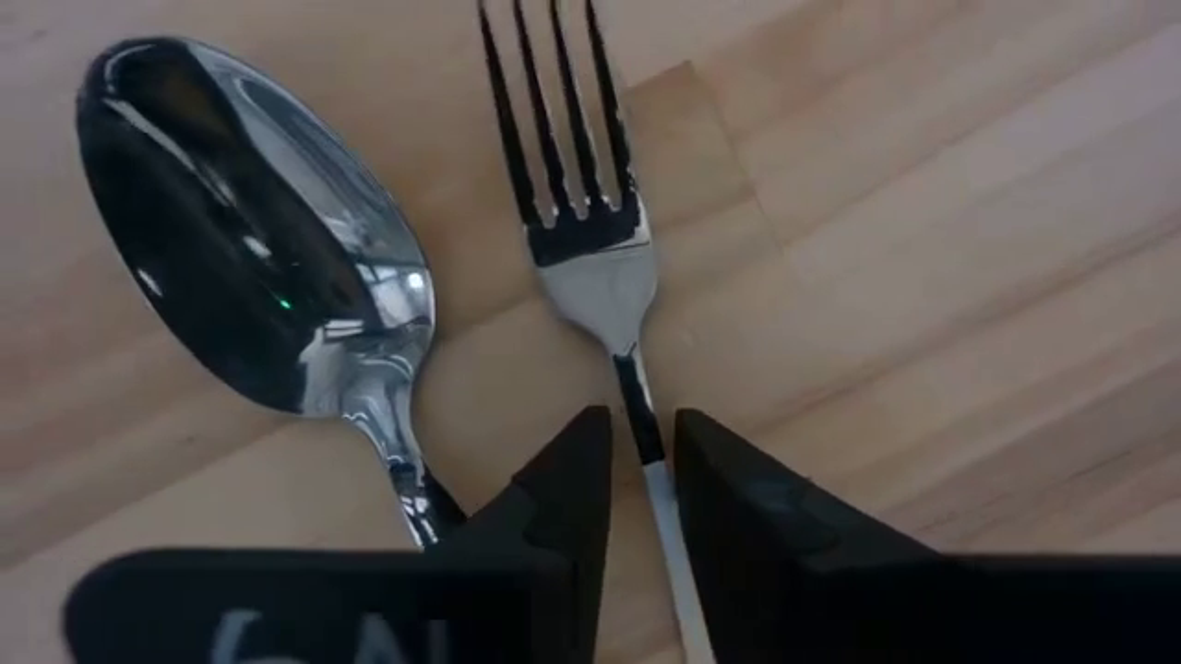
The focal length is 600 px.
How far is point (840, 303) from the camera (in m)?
0.106
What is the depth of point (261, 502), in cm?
10.5
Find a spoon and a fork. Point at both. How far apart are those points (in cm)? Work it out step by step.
Spoon: at (261, 229), depth ~ 8.5 cm
Fork: at (593, 251), depth ~ 9.8 cm
Gap in the image plane ~ 4.7 cm
Depth gap = 9.8 - 8.5 = 1.3 cm
Distance = sqrt(gap in the image plane**2 + depth gap**2) = sqrt(4.7**2 + 1.3**2) = 4.9 cm
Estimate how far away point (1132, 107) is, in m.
0.106
